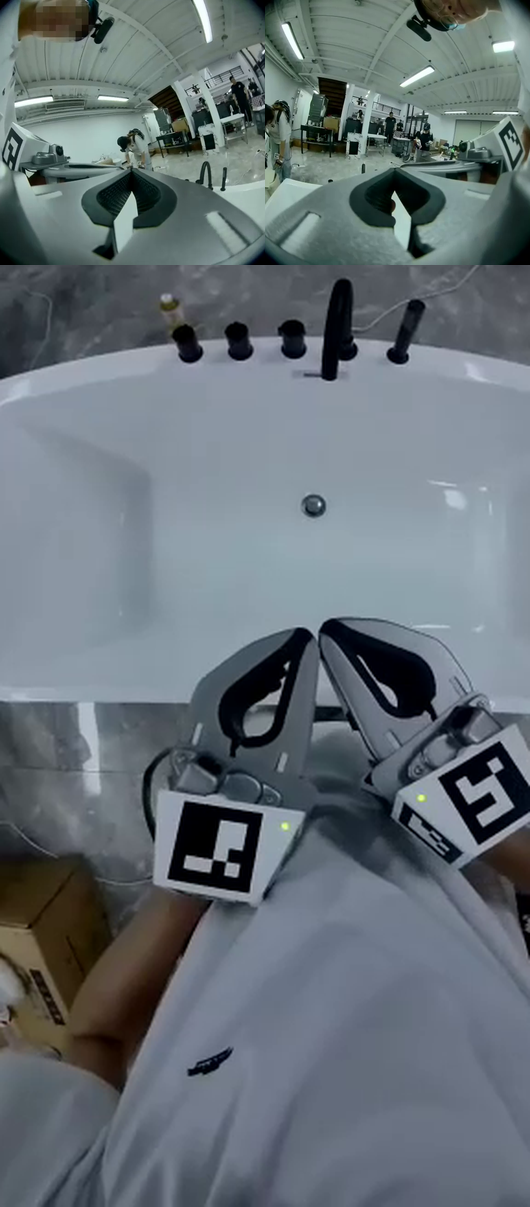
Q: I wonder if the spot at (359,143) is further away from the camera than the spot at (362,142).
[a] No
[b] Yes
A: a
Q: hey which is further back, the spot at (374,144) or the spot at (354,121)
[a] the spot at (354,121)
[b] the spot at (374,144)
A: b
Q: Estimate the camera's range to the spot at (383,59).
[a] 4 ft
[b] 7 ft
[c] 5 ft
A: c
Q: How far does the camera sit from the spot at (451,141)?
[a] 17 ft
[b] 138 ft
[c] 68 ft
[d] 34 ft
A: a
Q: How far from the camera would you say the spot at (335,83) is?
[a] 8 ft
[b] 6 ft
A: a
Q: What distance separates the spot at (451,141) from the spot at (354,121)?
[a] 10 ft
[b] 21 ft
A: b
Q: The spot at (383,59) to the spot at (362,142), how far?
[a] 9 ft
[b] 4 ft
A: a
